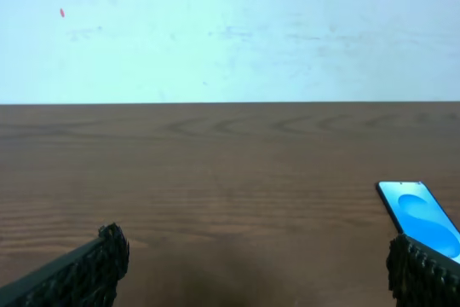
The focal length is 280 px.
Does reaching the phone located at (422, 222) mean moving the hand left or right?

Going by the photo, right.

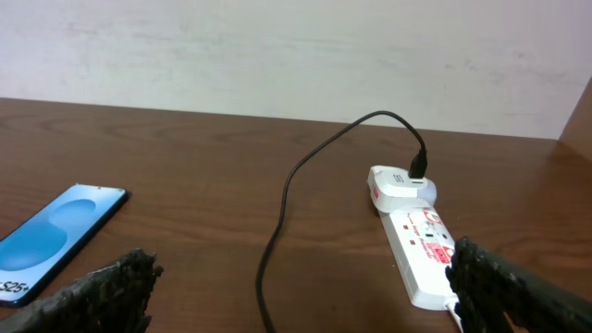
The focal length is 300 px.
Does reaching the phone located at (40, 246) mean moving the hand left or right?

Going by the photo, left.

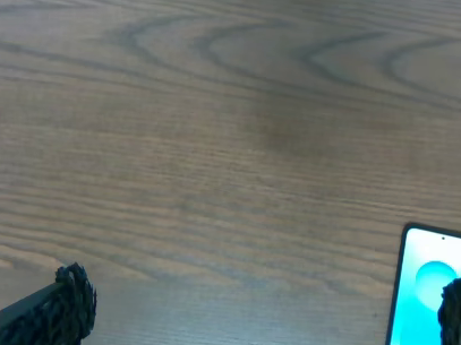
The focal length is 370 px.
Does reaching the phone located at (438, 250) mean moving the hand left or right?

Going by the photo, right.

